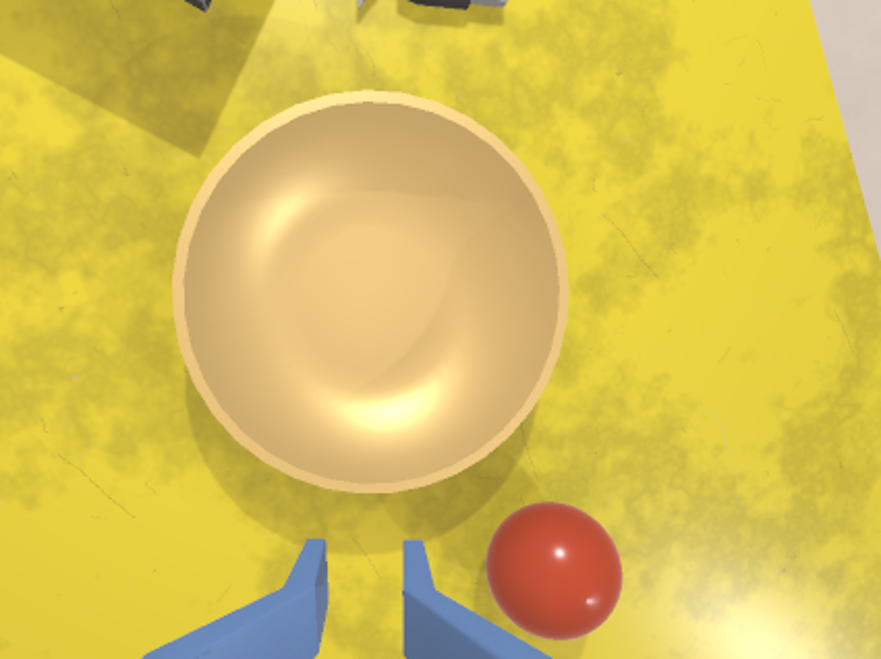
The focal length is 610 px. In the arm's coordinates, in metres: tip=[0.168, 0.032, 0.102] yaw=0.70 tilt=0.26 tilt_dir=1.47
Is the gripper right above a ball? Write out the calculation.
Ball: at (554, 570)
Where the gripper would land: (339, 476)
Offset right in the image ≈ 0.060 m
Offset up in the image ≈ -0.020 m
Image right, in the arm's axes = (cos(yaw), sin(yaw)) = (cos(0.70), sin(0.70)) = (0.765, 0.644)
Image up, in the arm's axes = (-sin(yaw), cos(yaw)) = (-0.644, 0.765)
Move = offset right × image right + offset up × image up = 0.060 × (0.765, 0.644) + (-0.020) × (-0.644, 0.765) = (0.059, 0.023) m
New position = tip + move = (0.168, 0.032) + (0.059, 0.023) = (0.227, 0.055) m
Distance to move = √(0.059² + 0.023²) = 0.063 m
Lined up (within 0.02 m)? 0.063 ≥ 0.02, so no
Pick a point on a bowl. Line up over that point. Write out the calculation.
Bowl: at (370, 291)
Where the gripper would land: (339, 476)
Offset right in the image ≈ 0.011 m
Offset up in the image ≈ 0.063 m
Image right, in the arm's axes = (cos(yaw), sin(yaw)) = (cos(0.70), sin(0.70)) = (0.765, 0.644)
Image up, in the arm's axes = (-sin(yaw), cos(yaw)) = (-0.644, 0.765)
Move = offset right × image right + offset up × image up = 0.011 × (0.765, 0.644) + 0.063 × (-0.644, 0.765) = (-0.032, 0.055) m
New position = tip + move = (0.168, 0.032) + (-0.032, 0.055) = (0.136, 0.087) m
Distance to move = √((-0.032)² + 0.055²) = 0.064 m
Lined up before the move (within 0.02 m)? 0.064 ≥ 0.02, so no
